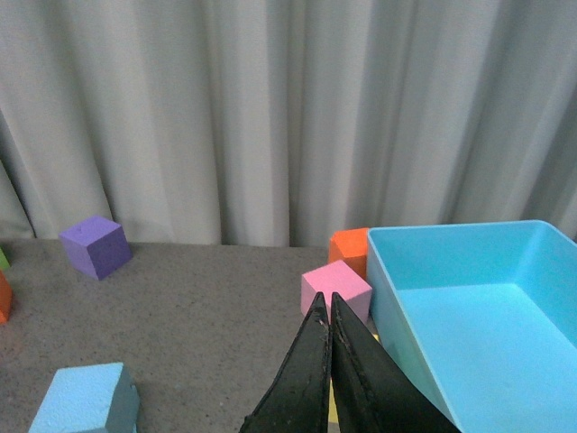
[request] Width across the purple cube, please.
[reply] around 0.086 m
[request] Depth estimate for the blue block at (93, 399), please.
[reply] around 0.286 m
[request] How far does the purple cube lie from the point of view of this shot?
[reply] around 0.486 m
